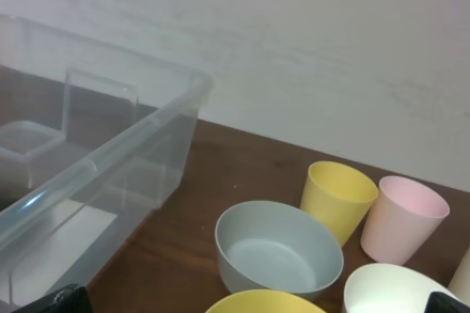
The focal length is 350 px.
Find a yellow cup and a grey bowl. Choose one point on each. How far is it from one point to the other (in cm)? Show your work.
Yellow cup: at (330, 204), depth ~ 34.0 cm
Grey bowl: at (278, 247), depth ~ 36.9 cm
Difference in the image plane ~ 6.8 cm
Depth difference = 36.9 - 34.0 = 2.9 cm
Total distance = sqrt(difference in the image plane**2 + depth difference**2) = sqrt(6.8**2 + 2.9**2) = 7.4 cm
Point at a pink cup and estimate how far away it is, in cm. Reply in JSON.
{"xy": [408, 212], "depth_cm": 34.1}
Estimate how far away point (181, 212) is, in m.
0.388
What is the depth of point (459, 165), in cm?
59.9
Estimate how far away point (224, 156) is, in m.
0.522
